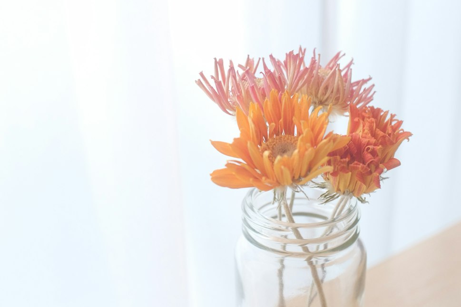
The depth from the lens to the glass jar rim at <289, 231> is 19.1 inches.
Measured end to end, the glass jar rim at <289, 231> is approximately 2.1 inches.
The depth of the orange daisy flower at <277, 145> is 17.8 inches.
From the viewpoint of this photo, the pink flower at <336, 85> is 18.8 inches away.
